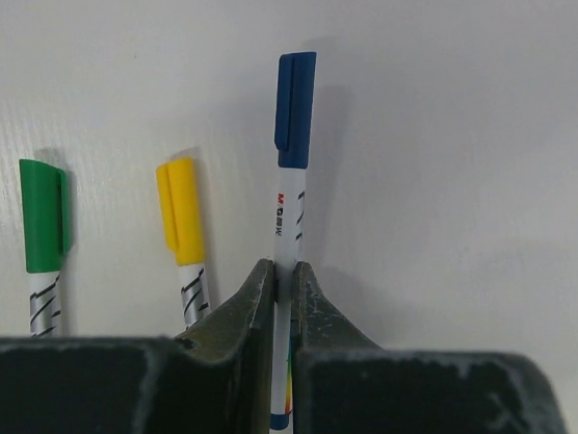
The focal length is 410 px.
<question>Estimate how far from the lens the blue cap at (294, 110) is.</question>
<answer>0.137 metres</answer>
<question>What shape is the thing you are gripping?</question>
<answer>It is long, thin and roughly cylindrical.</answer>
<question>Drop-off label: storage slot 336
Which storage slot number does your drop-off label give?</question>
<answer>Slot 336</answer>
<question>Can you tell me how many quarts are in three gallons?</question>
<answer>12 quarts</answer>
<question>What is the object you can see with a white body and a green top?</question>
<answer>A green-capped pen</answer>
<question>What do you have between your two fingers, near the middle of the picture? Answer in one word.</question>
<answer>Pen</answer>
